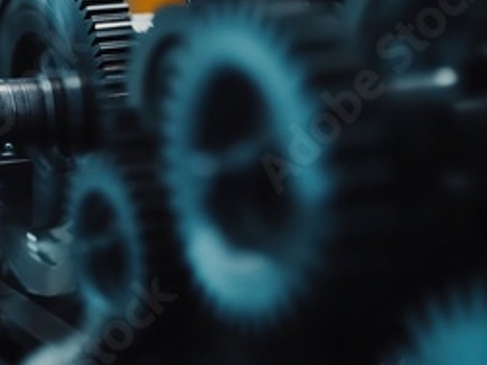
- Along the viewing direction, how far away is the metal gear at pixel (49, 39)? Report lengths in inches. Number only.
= 64.3
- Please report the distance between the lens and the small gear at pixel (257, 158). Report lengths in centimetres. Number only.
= 123.7
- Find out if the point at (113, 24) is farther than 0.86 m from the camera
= yes
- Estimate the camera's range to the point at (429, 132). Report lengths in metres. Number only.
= 1.200
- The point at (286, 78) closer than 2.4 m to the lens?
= yes
